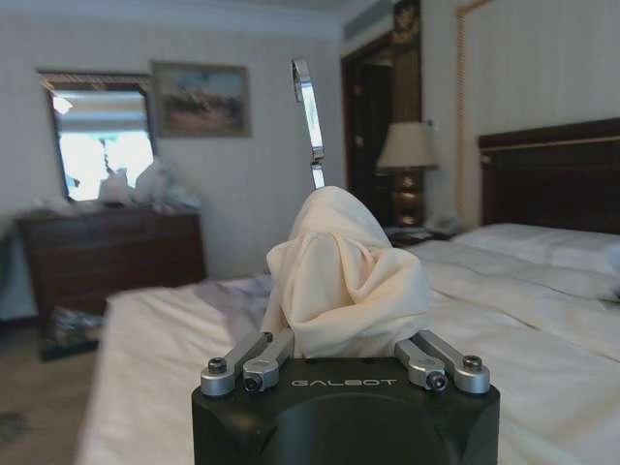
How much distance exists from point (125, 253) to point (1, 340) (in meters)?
1.149

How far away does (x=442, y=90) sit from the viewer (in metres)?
2.598

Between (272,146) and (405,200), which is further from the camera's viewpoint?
(272,146)

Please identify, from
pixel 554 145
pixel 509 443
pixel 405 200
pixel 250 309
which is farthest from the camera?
pixel 405 200

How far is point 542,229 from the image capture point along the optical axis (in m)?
1.983

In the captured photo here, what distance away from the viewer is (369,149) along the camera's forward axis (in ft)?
12.506

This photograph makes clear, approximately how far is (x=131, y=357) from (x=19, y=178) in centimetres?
256.8

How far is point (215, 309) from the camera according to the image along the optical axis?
1277 mm

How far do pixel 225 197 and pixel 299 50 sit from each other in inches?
60.51

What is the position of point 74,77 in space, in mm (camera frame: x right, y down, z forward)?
(-1765, -1181, 2806)

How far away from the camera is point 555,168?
193.4 cm

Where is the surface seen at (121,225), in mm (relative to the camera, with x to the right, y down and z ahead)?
(-1343, -85, 2680)

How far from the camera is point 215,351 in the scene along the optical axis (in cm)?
98.6

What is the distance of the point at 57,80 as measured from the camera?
9.079ft

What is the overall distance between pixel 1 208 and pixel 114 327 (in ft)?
7.632

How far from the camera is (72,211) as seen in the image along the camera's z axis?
257.7 centimetres

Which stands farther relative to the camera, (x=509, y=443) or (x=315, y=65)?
(x=315, y=65)

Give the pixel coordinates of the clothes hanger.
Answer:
(308, 120)
